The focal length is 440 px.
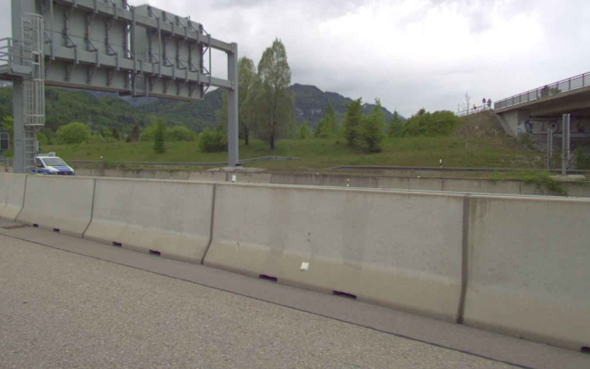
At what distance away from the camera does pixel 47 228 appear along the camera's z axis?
9.21 m

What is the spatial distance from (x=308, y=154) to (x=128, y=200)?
166 feet

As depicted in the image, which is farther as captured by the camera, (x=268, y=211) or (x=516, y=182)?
(x=516, y=182)

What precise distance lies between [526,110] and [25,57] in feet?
191

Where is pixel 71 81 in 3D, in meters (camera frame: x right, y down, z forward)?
(-10.55, -4.72, 19.74)

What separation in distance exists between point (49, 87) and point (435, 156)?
3928 centimetres

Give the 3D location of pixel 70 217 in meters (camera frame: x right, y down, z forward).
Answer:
(-4.67, 0.68, 8.86)

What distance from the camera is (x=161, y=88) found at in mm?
24858

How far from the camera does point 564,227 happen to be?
12.4 feet

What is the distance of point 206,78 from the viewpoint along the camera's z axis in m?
27.3

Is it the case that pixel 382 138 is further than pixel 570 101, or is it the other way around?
pixel 382 138

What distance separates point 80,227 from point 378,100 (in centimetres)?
6438

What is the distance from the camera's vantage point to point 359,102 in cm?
5878

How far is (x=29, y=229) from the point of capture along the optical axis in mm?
9571

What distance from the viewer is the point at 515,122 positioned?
59408 millimetres

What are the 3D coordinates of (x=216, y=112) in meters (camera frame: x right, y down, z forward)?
(-12.23, -10.86, 66.21)

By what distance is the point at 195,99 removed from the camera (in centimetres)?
2747

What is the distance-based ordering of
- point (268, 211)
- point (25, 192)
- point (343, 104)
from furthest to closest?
point (343, 104), point (25, 192), point (268, 211)

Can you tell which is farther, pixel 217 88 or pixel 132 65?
pixel 217 88

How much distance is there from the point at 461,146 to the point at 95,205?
5526 centimetres

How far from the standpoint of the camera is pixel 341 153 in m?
56.8

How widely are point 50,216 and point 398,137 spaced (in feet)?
201

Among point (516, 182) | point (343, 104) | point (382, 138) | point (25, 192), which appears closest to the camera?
point (25, 192)
